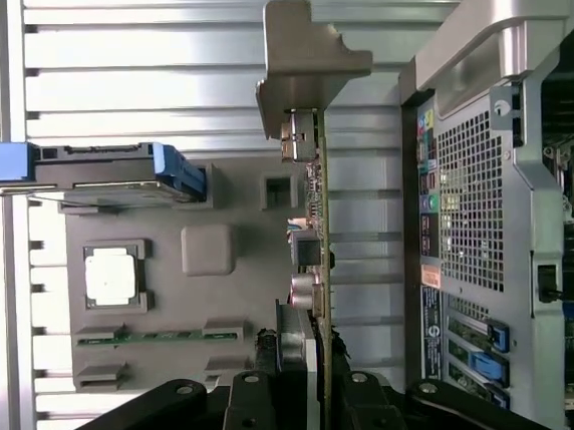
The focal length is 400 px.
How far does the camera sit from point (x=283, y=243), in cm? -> Approximately 36.3 cm
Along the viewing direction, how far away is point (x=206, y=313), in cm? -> Approximately 35.8 cm
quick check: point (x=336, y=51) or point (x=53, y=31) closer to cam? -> Point (x=336, y=51)
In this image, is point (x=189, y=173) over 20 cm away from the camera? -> Yep
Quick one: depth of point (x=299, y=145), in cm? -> Approximately 12.0 cm
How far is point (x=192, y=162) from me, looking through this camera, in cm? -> Approximately 35.1 cm
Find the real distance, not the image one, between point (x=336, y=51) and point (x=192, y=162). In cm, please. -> Approximately 27.0 cm
